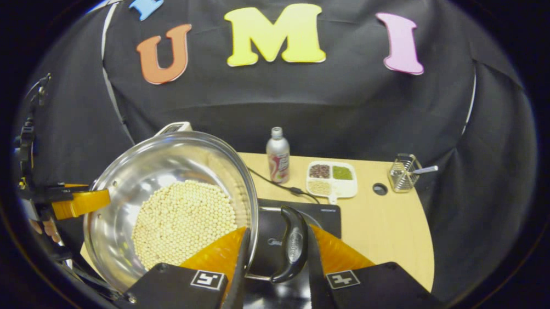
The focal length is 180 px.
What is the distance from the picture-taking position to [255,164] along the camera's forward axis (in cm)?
66.6

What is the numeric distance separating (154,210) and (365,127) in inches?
29.12

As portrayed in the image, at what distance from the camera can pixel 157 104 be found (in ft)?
2.299

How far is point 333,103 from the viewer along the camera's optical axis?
2.055 ft

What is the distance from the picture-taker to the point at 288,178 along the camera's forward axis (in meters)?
0.570

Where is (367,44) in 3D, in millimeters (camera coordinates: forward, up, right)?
(442, 441, 323)

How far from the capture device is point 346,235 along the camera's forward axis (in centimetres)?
37.7

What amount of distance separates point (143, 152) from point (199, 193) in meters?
0.114

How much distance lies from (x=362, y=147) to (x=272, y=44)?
1.954 ft

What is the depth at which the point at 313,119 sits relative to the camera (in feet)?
2.257

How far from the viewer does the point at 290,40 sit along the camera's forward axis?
1.648 feet

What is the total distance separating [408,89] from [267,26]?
589 millimetres

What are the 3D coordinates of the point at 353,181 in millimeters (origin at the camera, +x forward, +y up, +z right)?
(521, -96, 248)

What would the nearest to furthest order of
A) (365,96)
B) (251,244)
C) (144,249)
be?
(251,244)
(144,249)
(365,96)

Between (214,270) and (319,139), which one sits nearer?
(214,270)

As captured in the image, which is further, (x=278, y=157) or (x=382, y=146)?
(x=382, y=146)

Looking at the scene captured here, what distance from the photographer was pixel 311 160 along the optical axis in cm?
65.7

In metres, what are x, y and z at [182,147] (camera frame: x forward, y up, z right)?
(0.218, 0.012, -0.125)

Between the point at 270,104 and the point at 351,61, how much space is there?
1.216 feet

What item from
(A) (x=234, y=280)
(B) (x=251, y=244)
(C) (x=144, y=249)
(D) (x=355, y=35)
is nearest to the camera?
(A) (x=234, y=280)

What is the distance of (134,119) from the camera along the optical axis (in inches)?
29.03

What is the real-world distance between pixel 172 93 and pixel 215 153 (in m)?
0.689

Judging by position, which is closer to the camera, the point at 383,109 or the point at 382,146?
the point at 383,109
